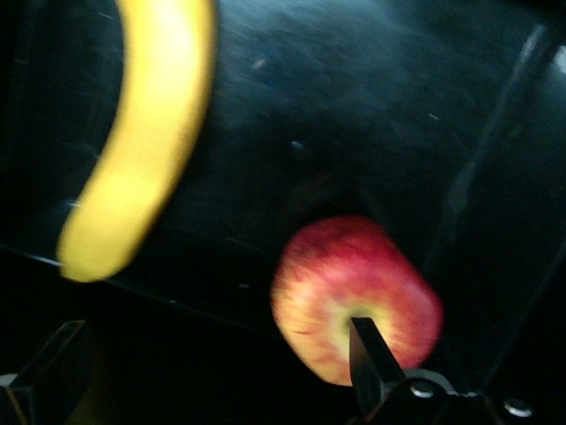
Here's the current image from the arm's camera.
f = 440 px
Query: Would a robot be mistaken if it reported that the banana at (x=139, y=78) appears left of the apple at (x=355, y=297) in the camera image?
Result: no
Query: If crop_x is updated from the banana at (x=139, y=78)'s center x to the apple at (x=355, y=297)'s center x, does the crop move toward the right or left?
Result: right
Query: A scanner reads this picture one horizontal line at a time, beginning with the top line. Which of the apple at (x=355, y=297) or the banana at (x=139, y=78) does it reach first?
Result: the banana
